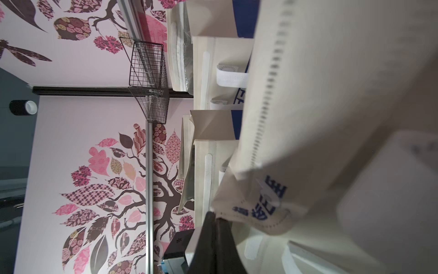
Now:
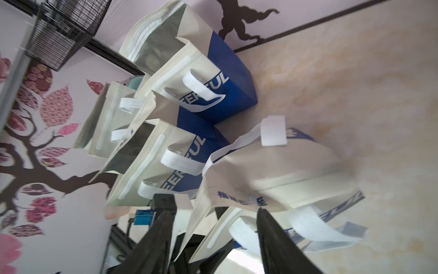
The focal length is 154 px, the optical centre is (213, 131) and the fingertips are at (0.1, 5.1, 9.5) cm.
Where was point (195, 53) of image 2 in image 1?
[208, 43]
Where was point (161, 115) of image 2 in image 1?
[209, 133]
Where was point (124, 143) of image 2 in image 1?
[187, 172]
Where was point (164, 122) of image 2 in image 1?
[201, 140]
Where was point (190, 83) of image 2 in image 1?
[224, 80]
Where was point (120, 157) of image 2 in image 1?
[190, 186]
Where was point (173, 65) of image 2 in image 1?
[200, 72]
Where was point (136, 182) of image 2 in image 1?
[208, 210]
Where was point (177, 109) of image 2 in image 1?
[229, 117]
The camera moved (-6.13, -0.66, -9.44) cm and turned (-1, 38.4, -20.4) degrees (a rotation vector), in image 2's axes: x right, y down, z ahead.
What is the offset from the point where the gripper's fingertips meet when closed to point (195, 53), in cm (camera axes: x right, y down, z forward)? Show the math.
In image 1: (208, 43)
Lens distortion: small
Corrected for the turn = (208, 43) rotated by (1, -38.4, 20.4) degrees = (130, 4)
Disparity in x = 130 - 195 = -65 px
Pixels from centre = 130 - 213 = -83 px
Depth = (focal length * move right - pixels from centre * move ahead) / disparity = (154 * (-6.13) - (-83) * (-9.44)) / (-65) = (-944.02 - 783.52) / (-65) = -1727.54 / (-65) = 26.6 cm
Right of the camera: about -3.1 cm
Down from the camera: about -12.6 cm
From the fingertips = (right, down, depth) - fingertips = (-3.1, -12.6, 26.6) - (0.1, 5.1, 9.5) = (-3.2, -17.7, 17.1) cm
Between the fingers? no
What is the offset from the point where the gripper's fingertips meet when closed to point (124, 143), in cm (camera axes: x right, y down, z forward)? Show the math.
In image 1: (187, 172)
Lens distortion: small
Corrected for the turn = (187, 172) rotated by (1, -38.4, 20.4) degrees = (22, 147)
Disparity in x = 22 - 124 = -102 px
Pixels from centre = 22 - 213 = -191 px
Depth = (focal length * move right - pixels from centre * move ahead) / disparity = (154 * (-6.13) - (-191) * (-9.44)) / (-102) = (-944.02 - 1803.04) / (-102) = -2747.06 / (-102) = 26.9 cm
Right of the camera = (x - centre x) * depth / focal length = (124 - 213) * 26.9 / 154 = -15.5 cm
Down from the camera = (y - centre y) * depth / focal length = (143 - 131) * 26.9 / 154 = 2.1 cm
From the fingertips = (right, down, depth) - fingertips = (-15.5, 2.1, 26.9) - (0.1, 5.1, 9.5) = (-15.6, -3.0, 17.4) cm
Between the fingers? no
